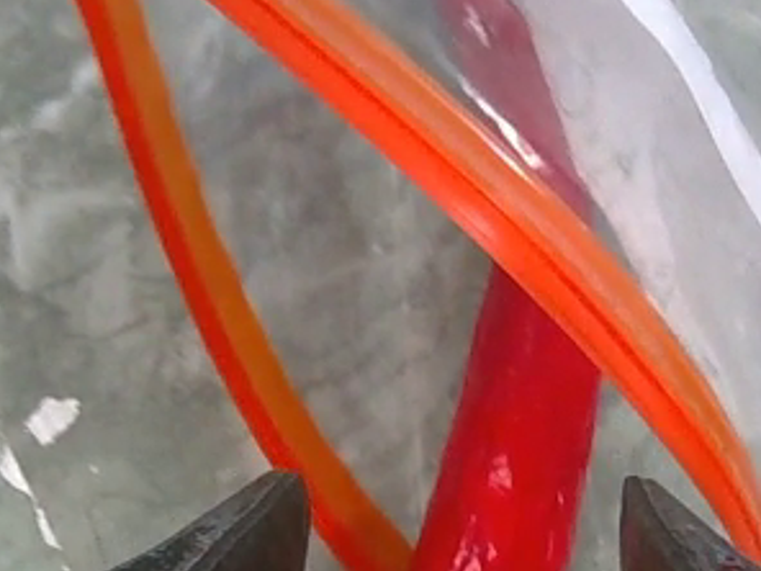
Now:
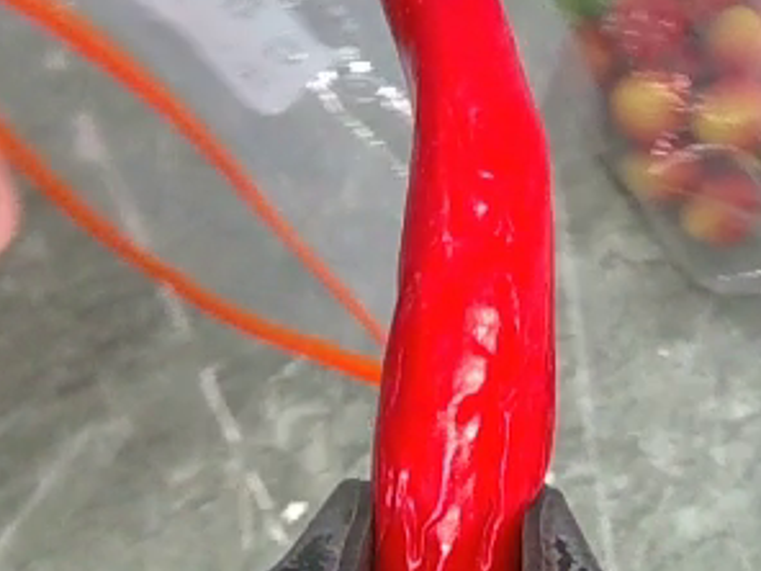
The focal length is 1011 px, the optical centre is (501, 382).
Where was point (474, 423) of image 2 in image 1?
moved
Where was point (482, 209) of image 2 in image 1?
moved
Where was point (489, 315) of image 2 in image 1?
moved
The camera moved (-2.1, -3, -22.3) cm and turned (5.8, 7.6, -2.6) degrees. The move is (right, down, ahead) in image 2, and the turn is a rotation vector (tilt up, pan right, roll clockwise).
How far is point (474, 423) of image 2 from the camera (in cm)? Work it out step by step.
In image 1: it moved, so can't triangulate
Depth ~ 12.8 cm
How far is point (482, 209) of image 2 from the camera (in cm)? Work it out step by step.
In image 1: it moved, so can't triangulate
Depth ~ 13.7 cm
